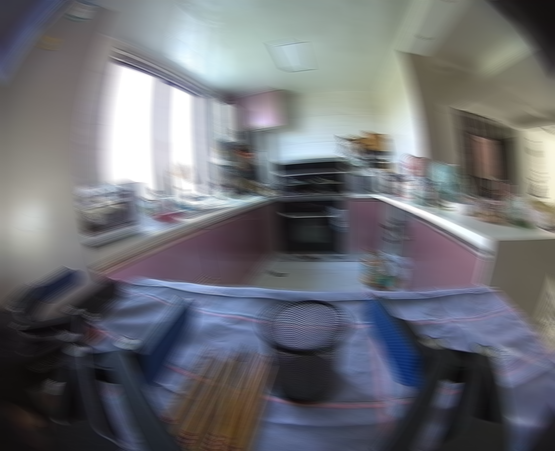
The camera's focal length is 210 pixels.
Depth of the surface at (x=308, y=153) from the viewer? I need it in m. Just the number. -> 2.77
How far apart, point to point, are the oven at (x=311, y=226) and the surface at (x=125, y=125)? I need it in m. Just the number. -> 2.18
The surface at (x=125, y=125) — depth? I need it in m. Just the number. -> 1.16
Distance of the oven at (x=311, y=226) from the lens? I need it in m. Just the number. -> 2.47
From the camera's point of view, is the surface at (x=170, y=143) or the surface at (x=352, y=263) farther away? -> surface at (x=352, y=263)
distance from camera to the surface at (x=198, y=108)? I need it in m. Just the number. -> 2.13
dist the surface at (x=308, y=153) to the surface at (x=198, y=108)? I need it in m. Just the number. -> 1.59
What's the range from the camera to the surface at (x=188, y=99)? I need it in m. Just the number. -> 1.91
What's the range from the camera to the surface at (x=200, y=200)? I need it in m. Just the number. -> 2.06
